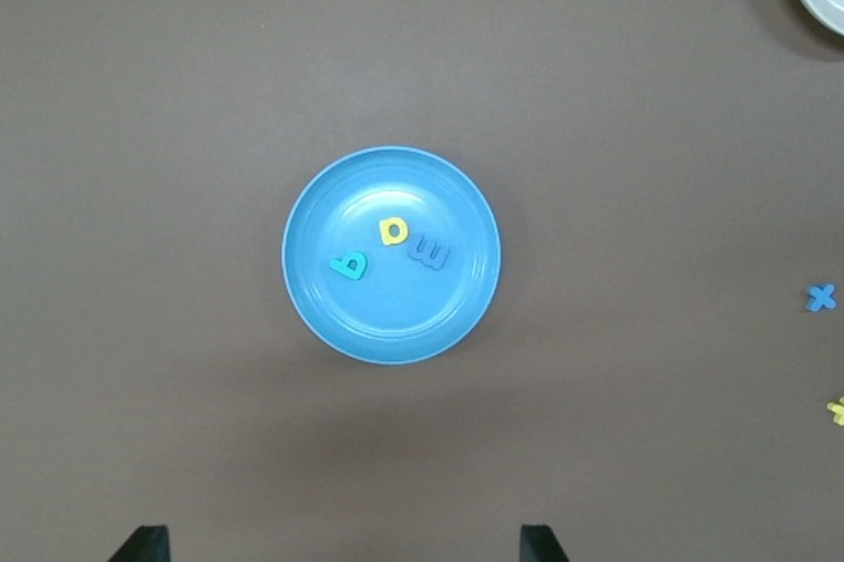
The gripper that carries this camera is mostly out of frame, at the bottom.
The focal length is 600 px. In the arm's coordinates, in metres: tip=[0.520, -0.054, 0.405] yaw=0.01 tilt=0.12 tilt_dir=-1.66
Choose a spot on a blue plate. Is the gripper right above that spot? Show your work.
Blue plate: at (391, 253)
Spot straight below the gripper: (378, 290)
Gap right in the picture ≈ 0.012 m
Gap up in the picture ≈ 0.035 m
Picture right, in the arm's axes = (cos(yaw), sin(yaw)) = (cos(0.01), sin(0.01)) = (1.000, 0.010)
Picture up, in the arm's axes = (-sin(yaw), cos(yaw)) = (-0.010, 1.000)
Move = gap right · picture right + gap up · picture up = 0.012 · (1.000, 0.010) + 0.035 · (-0.010, 1.000) = (0.012, 0.035) m
Goal = tip + move = (0.520, -0.054) + (0.012, 0.035) = (0.532, -0.019) m
Length of the move = √(0.012² + 0.035²) = 0.037 m
Lined up (within 0.02 m)? 0.037 ≥ 0.02, so no
